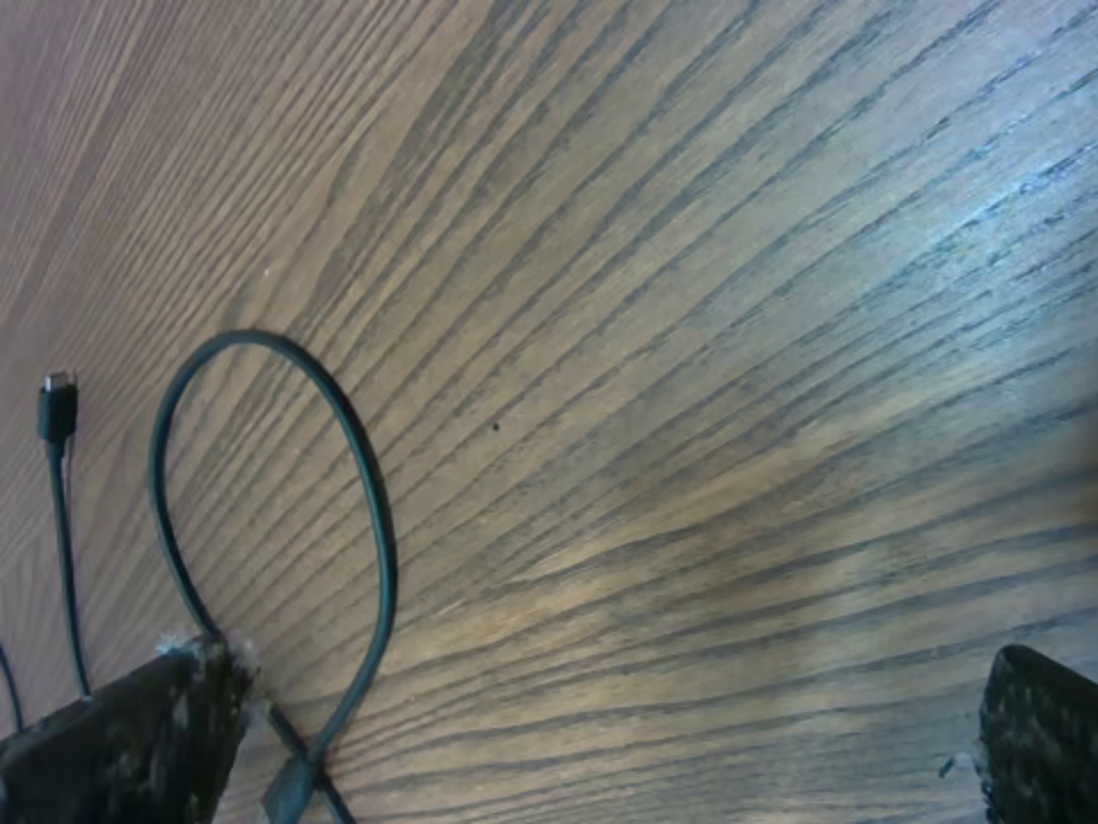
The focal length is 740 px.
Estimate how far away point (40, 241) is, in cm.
31.1
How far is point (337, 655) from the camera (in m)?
0.233
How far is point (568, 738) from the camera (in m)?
0.184
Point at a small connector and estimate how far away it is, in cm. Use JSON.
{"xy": [56, 392], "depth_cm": 30.5}
